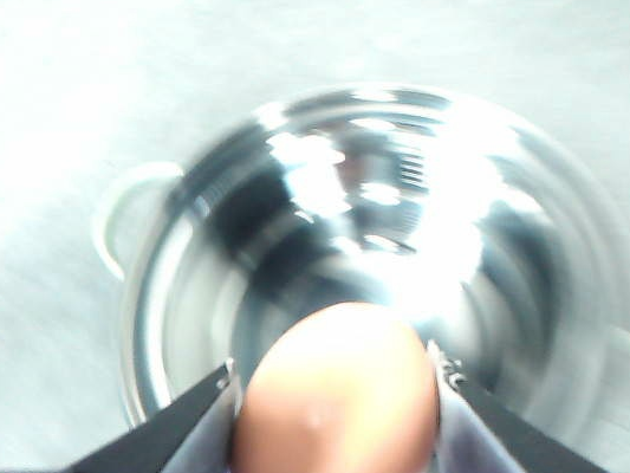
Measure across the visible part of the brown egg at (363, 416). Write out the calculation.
True size ≈ 4.7 cm
Edges: (233, 448), (437, 398)
Size in the image = √((437 - 233)² + (448 - 398)²) = 210 px
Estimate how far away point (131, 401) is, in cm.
26.2
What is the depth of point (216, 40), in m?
0.485
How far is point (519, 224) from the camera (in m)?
0.284
